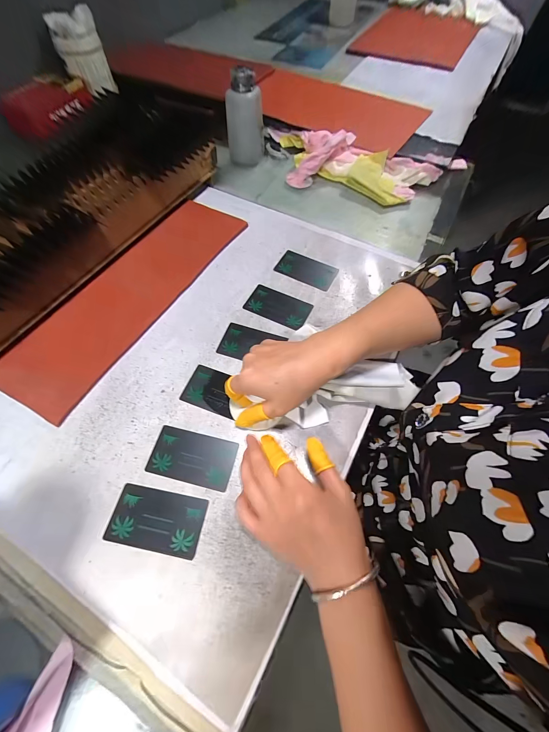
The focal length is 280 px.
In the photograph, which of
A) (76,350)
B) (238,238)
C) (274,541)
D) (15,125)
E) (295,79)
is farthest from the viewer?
(295,79)

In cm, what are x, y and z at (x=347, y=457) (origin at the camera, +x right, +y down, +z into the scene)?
(7.5, 9.4, 28.9)

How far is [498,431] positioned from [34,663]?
1.263 ft

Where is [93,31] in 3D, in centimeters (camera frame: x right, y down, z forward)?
(-39.6, -73.3, 62.2)

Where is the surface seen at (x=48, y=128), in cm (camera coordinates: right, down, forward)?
(-46.7, -49.0, 58.4)

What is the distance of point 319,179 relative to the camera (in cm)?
52.8

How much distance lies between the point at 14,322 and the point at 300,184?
1.624 feet

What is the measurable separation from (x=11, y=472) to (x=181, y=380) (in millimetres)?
185

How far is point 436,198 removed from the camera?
51.0cm

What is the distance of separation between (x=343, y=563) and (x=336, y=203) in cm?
52.8

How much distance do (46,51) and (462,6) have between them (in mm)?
1083

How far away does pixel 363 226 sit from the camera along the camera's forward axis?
1.531ft

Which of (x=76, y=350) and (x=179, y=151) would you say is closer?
(x=76, y=350)

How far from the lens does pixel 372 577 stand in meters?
0.211

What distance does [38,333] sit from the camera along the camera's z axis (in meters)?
0.352

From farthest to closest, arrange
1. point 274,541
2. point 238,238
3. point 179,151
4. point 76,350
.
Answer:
point 179,151
point 238,238
point 76,350
point 274,541

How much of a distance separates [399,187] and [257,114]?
0.282m

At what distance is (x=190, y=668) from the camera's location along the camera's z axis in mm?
215

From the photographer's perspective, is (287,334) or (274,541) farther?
(287,334)

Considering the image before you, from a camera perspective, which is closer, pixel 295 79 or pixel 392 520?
pixel 392 520

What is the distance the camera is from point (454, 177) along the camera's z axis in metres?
0.538

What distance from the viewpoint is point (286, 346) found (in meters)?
0.282

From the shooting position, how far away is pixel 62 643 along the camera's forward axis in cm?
22.2
